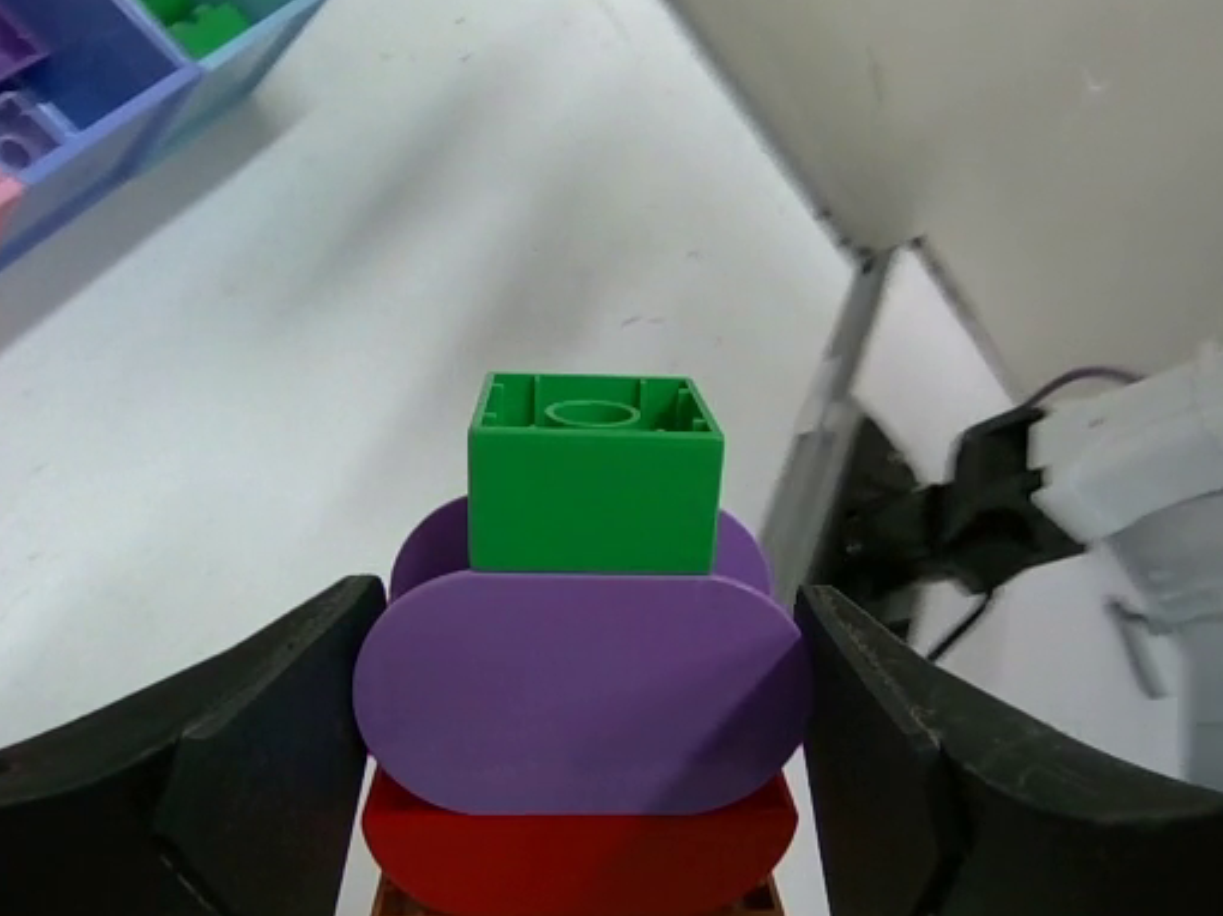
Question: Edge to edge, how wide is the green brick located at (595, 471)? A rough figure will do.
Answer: 3 cm

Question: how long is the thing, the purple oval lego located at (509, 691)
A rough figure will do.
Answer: close to 6 cm

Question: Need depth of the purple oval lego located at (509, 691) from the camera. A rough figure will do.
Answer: The purple oval lego located at (509, 691) sits about 13 cm away.

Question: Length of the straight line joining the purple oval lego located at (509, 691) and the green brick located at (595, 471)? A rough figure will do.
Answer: It's about 3 cm.

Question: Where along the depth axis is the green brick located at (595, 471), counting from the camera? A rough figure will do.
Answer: 12 cm or so.

